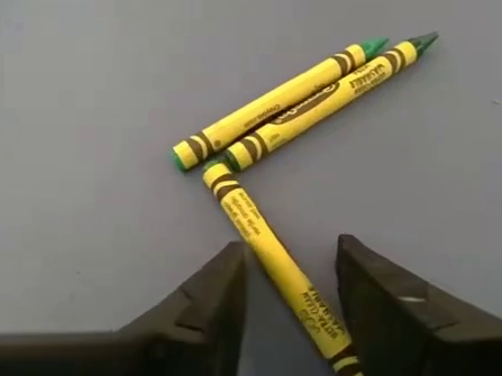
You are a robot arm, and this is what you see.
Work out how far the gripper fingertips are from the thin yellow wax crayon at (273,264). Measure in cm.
0.7cm
